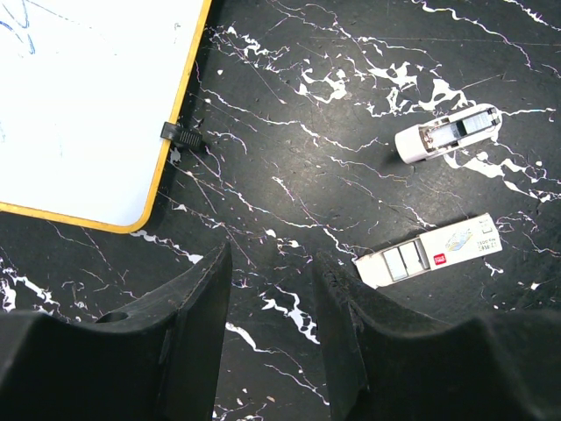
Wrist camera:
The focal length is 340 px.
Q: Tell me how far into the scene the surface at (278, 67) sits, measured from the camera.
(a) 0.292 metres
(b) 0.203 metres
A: (a) 0.292 metres
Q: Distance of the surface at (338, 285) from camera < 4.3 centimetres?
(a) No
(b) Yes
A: (a) No
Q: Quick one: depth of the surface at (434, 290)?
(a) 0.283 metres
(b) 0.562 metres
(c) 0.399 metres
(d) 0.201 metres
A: (a) 0.283 metres
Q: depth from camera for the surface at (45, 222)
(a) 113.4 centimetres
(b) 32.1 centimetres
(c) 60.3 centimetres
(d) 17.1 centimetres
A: (b) 32.1 centimetres
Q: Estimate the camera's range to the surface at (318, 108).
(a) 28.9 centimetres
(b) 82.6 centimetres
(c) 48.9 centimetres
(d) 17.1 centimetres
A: (a) 28.9 centimetres
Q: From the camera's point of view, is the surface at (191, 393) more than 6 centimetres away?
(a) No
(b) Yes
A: (b) Yes
